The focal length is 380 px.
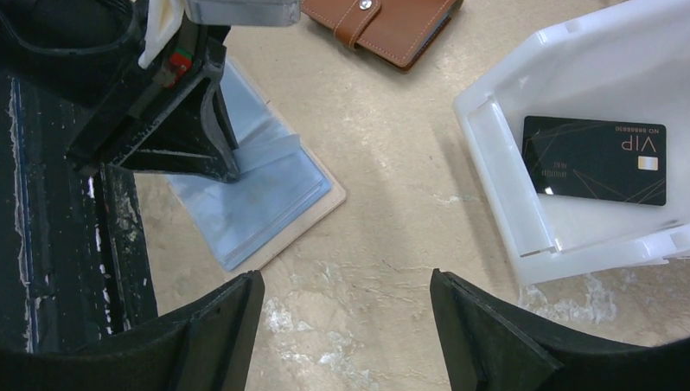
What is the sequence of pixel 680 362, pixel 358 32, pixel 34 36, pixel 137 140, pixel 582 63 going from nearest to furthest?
pixel 680 362, pixel 34 36, pixel 137 140, pixel 582 63, pixel 358 32

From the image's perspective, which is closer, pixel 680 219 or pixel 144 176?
pixel 680 219

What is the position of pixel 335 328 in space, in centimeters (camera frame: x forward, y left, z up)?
(24.8, 0.7, -8.8)

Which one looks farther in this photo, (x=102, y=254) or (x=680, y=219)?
(x=102, y=254)

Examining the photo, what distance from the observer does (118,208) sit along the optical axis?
1.010ft

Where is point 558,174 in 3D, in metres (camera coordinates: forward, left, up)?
(0.241, -0.139, 0.014)

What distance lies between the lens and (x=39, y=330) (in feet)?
0.927

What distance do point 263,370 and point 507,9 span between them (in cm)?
31.5

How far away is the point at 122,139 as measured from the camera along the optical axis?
0.624 feet

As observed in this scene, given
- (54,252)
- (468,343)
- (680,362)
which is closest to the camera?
(680,362)

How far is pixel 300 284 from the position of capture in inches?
10.24

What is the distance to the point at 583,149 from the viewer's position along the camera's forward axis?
0.790ft

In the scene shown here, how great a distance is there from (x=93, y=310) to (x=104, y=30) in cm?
21.6

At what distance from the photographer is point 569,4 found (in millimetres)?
273

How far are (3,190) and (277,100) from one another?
9.69 inches

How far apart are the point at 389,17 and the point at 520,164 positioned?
147 mm

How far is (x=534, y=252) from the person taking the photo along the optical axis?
20.0 cm

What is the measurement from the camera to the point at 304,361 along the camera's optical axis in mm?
247

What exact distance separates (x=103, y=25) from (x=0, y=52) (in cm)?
3.8

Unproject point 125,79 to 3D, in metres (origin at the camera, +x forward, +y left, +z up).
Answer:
(0.153, 0.089, 0.047)

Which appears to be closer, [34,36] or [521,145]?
[34,36]

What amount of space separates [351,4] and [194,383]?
275mm

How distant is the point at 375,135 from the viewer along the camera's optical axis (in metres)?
0.276
